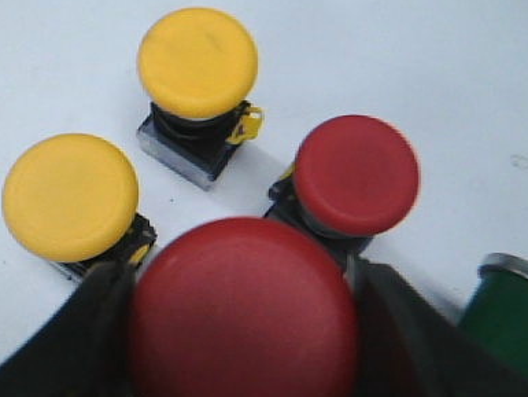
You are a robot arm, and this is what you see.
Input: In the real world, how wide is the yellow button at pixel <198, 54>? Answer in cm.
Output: 3.7
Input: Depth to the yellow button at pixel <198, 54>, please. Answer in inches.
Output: 8.3
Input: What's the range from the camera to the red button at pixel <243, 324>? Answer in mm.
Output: 105
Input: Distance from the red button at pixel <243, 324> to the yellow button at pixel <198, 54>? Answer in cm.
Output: 12.2
